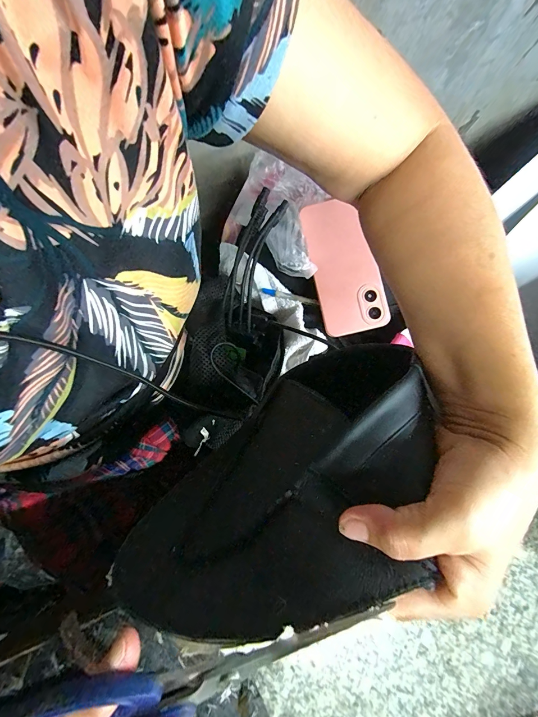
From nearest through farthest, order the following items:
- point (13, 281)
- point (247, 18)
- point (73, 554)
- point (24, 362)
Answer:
point (247, 18), point (13, 281), point (24, 362), point (73, 554)

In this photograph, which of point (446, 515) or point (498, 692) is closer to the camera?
point (446, 515)

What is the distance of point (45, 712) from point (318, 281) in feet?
1.268

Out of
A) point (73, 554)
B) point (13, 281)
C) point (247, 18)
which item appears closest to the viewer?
point (247, 18)

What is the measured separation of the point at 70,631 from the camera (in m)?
0.242

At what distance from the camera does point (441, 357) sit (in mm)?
201

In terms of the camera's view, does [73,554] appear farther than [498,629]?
Yes

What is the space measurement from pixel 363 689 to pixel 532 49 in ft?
2.773

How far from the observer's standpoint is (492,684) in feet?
0.817

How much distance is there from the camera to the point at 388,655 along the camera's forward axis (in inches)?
9.82

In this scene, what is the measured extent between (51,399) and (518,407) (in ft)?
0.968

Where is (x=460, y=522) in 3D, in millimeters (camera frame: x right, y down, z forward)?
(82, 70, 136)

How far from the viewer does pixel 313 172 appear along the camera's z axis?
22.4cm

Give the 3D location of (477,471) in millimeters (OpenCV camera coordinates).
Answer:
(98, 53, 149)

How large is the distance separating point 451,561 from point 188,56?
0.839ft

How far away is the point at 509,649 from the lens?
0.837 feet

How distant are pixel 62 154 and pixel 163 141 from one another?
4.7 centimetres

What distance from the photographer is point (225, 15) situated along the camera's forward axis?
0.129 m

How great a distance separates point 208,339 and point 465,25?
54.6 cm

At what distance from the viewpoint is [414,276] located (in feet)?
0.689

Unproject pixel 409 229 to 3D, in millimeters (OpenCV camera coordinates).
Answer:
(92, -85, 208)

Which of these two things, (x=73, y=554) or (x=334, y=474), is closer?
(x=334, y=474)

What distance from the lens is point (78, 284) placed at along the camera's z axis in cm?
20.3
